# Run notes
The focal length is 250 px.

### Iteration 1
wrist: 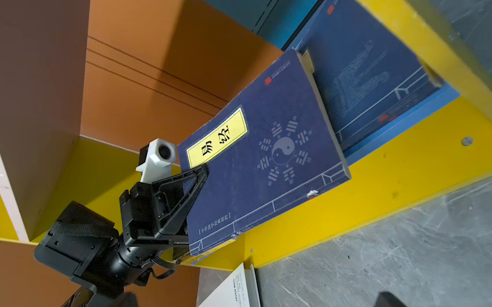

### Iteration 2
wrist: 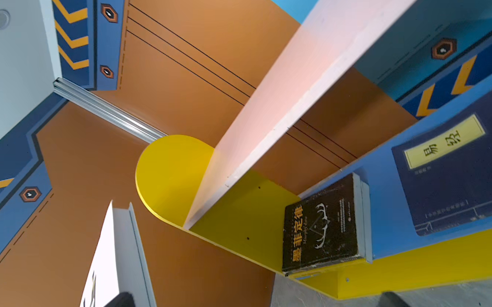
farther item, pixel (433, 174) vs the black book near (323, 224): The black book near (323, 224)
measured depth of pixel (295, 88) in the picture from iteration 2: 0.243 m
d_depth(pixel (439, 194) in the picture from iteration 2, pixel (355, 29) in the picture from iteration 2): 0.127 m
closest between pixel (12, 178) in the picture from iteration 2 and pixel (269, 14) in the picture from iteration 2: Pixel (269, 14) in the picture from iteration 2
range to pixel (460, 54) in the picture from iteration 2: 0.505 m
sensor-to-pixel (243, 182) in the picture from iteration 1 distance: 0.243 m
